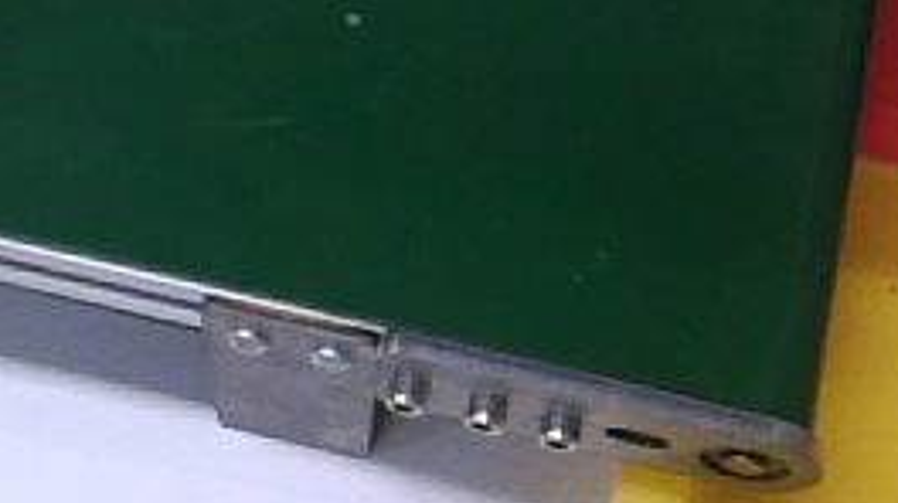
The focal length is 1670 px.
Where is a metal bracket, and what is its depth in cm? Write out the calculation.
Position in the image: (294, 372)
Opposite edges: (209, 357), (372, 393)
Apparent size = sqrt((372 - 209)**2 + (393 - 357)**2) = 167 px
Actual size ~ 3.3 cm
Distance from the camera = focal length * actual size / apparent size = 1670 * 3.3 / 167 = 33.0 cm
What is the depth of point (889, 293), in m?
0.38
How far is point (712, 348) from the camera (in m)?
0.30
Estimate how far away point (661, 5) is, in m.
0.32
